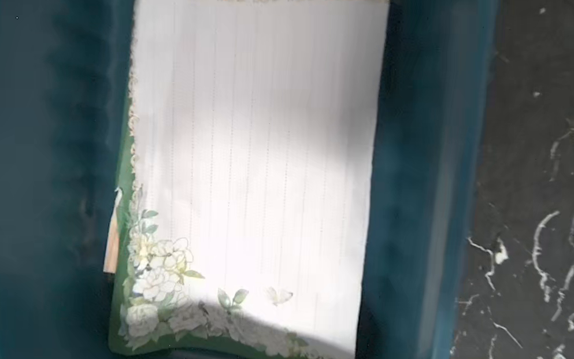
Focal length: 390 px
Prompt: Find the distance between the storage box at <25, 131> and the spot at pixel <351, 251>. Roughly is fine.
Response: 14 centimeters

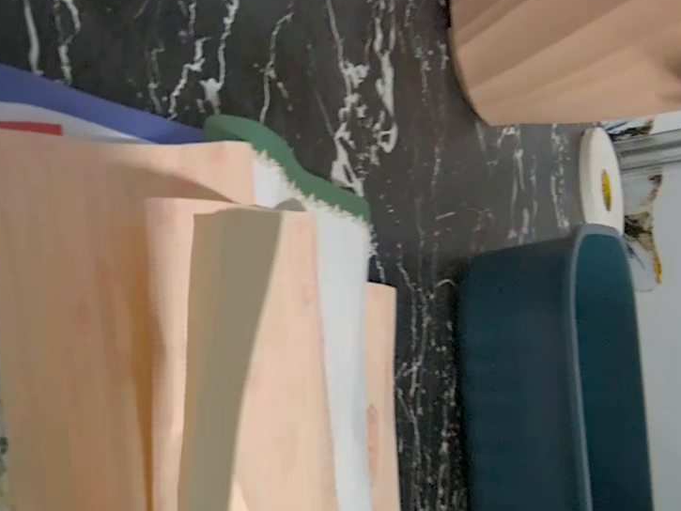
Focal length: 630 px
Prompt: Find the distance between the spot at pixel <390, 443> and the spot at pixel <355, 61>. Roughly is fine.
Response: 17 centimeters

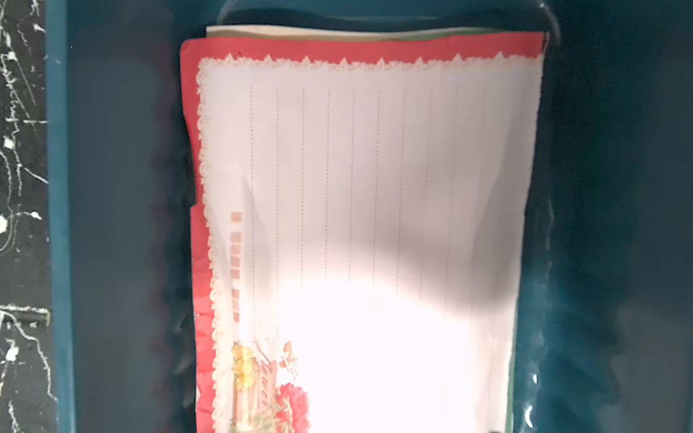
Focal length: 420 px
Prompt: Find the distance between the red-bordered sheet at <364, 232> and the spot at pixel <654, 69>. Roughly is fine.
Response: 10 centimeters

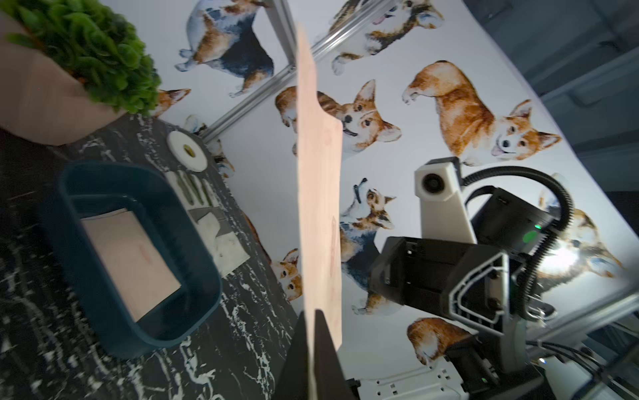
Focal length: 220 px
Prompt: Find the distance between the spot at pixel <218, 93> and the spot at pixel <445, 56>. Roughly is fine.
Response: 72 centimeters

